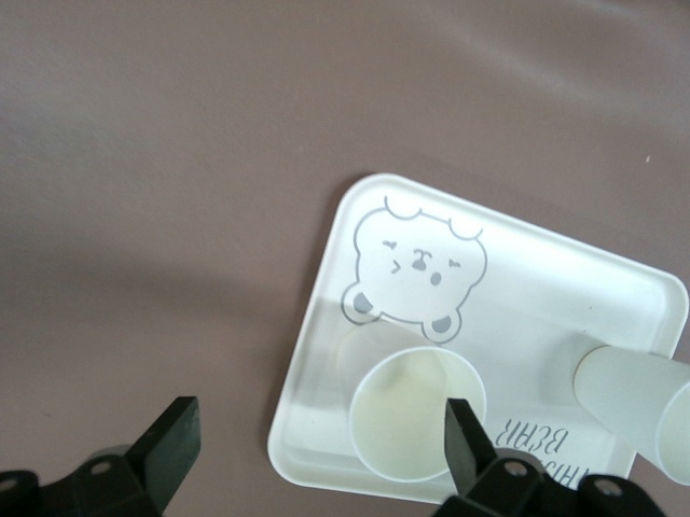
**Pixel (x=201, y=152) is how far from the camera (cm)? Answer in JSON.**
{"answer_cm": 25.5}

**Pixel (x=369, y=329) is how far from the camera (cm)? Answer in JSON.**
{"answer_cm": 28.7}

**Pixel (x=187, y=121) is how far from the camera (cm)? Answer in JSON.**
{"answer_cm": 25.1}

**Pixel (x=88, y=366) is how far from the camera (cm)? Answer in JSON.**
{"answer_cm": 25.7}

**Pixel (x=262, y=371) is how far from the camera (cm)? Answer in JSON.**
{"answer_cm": 28.2}

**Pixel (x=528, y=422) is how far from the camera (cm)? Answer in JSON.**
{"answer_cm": 33.4}

